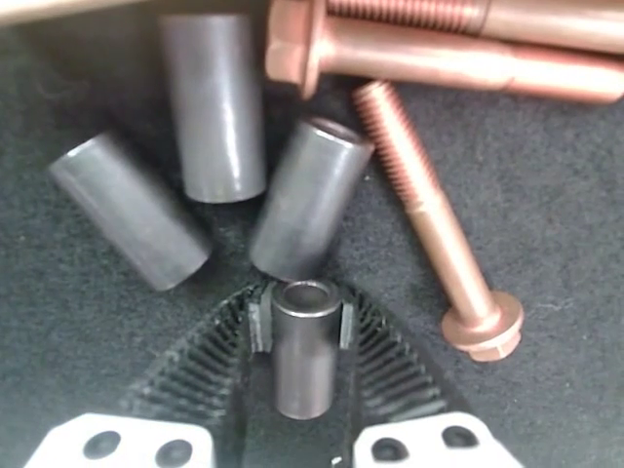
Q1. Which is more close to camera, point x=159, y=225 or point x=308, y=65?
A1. point x=308, y=65

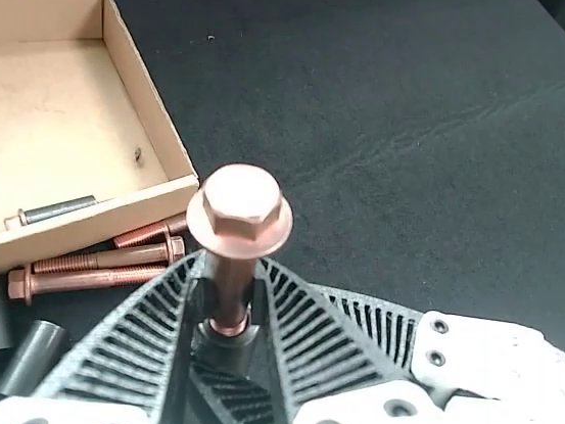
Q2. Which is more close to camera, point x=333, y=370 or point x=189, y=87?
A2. point x=333, y=370

